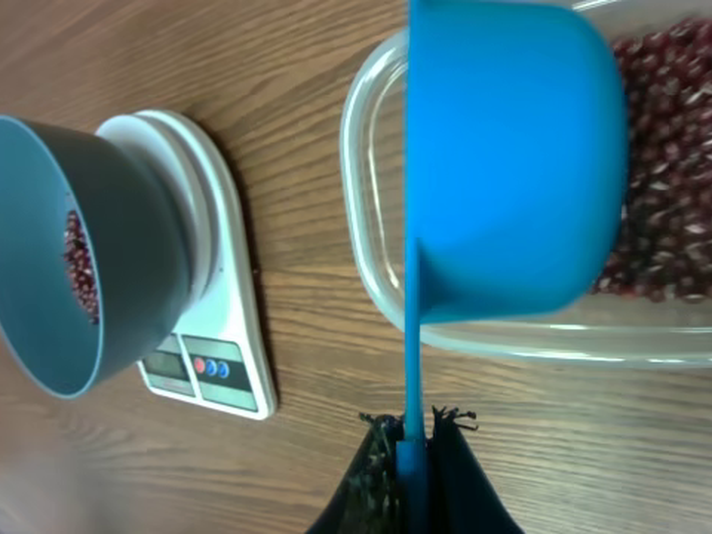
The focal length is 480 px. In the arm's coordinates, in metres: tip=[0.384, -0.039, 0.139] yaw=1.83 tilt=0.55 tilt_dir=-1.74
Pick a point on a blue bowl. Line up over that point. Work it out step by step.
Blue bowl: at (31, 168)
Spot straight below the gripper: (541, 328)
Gap right in the image ≈ -0.346 m
Gap up in the image ≈ 0.048 m
Image right, in the arm's axes = (cos(yaw), sin(yaw)) = (cos(1.83), sin(1.83)) = (-0.256, 0.967)
Image up, in the arm's axes = (-sin(yaw), cos(yaw)) = (-0.967, -0.256)
Move = gap right * image right + gap up * image up = -0.346 * (-0.256, 0.967) + 0.048 * (-0.967, -0.256) = (0.042, -0.347) m
Target = tip + move = (0.384, -0.039) + (0.042, -0.347) = (0.426, -0.386) m
Distance to move = sqrt(0.042^2 + (-0.347)^2) = 0.350 m
Already lined up (within 0.02 m)? 0.350 >= 0.02, so no
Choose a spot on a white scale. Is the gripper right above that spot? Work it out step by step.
White scale: at (205, 370)
Spot straight below the gripper: (541, 328)
Gap right in the image ≈ -0.266 m
Gap up in the image ≈ -0.098 m
Image right, in the arm's axes = (cos(yaw), sin(yaw)) = (cos(1.83), sin(1.83)) = (-0.256, 0.967)
Image up, in the arm's axes = (-sin(yaw), cos(yaw)) = (-0.967, -0.256)
Move = gap right * image right + gap up * image up = -0.266 * (-0.256, 0.967) + (-0.098) * (-0.967, -0.256) = (0.163, -0.232) m
Target = tip + move = (0.384, -0.039) + (0.163, -0.232) = (0.547, -0.271) m
Distance to move = sqrt(0.163^2 + (-0.232)^2) = 0.284 m
Lined up (within 0.02 m)? 0.284 >= 0.02, so no
